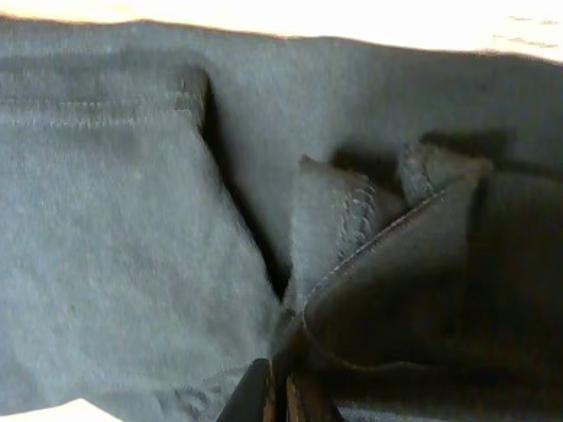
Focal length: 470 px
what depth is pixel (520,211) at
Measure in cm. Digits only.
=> 12.3
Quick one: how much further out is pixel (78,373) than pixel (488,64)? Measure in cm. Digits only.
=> 4.4
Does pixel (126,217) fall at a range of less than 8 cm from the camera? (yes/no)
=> no
